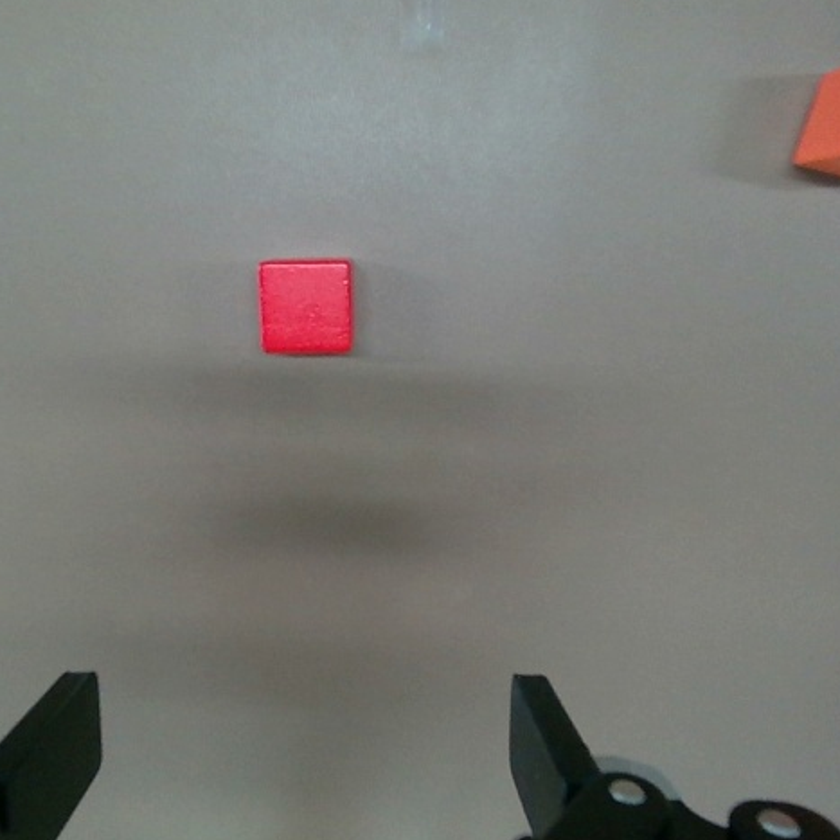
<question>Looking at the red block located at (306, 294), how wide is it, in mm?</question>
<answer>48 mm</answer>
<question>Camera-to-red block located at (306, 294) range, in mm?</question>
<answer>370 mm</answer>
